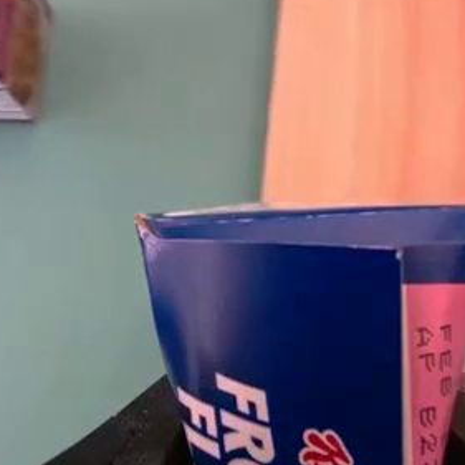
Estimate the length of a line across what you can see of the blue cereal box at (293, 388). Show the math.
Actual size ≈ 3.4 cm
Edges: (174, 388), (457, 388)
Size in the image = 457 − 174 = 283 px
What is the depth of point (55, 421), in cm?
28.8
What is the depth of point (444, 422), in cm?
6.3
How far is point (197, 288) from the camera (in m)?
0.063
